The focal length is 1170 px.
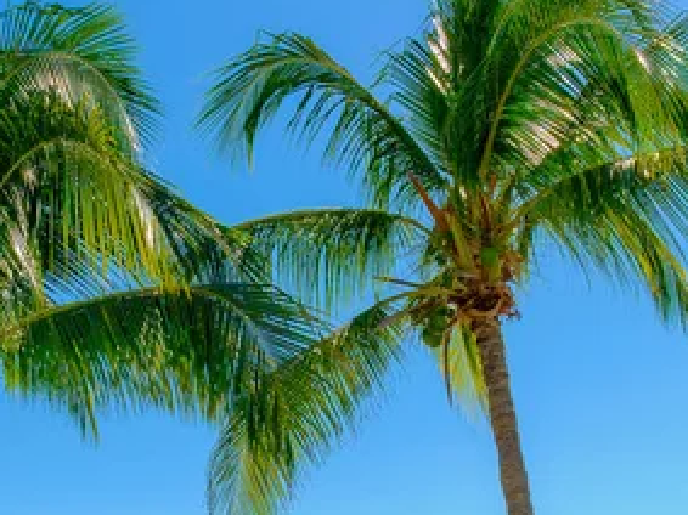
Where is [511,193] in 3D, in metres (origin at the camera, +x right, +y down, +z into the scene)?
(1.19, -0.45, 8.42)

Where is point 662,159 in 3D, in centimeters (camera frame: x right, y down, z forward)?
(206, -63, 774)

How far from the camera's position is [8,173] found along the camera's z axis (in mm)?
7686

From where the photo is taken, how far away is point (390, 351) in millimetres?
9394

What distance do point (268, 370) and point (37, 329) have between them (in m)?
1.82

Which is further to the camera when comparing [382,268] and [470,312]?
[382,268]

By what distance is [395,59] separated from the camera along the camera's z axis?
28.8 ft

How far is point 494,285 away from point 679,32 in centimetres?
210

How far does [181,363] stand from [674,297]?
3981mm

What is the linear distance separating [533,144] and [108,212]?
118 inches

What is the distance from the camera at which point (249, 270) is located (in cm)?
913

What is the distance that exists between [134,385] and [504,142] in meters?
3.52

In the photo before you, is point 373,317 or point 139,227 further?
point 373,317

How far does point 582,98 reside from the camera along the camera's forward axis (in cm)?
822

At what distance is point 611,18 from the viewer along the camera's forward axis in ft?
24.9

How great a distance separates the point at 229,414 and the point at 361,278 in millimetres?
1622

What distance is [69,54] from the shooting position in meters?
8.45

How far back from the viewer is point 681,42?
8.04 meters

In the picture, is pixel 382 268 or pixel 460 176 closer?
pixel 460 176

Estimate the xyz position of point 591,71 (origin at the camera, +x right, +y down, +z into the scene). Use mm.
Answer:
(1666, -1245, 8082)

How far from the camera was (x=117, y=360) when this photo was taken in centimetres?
883
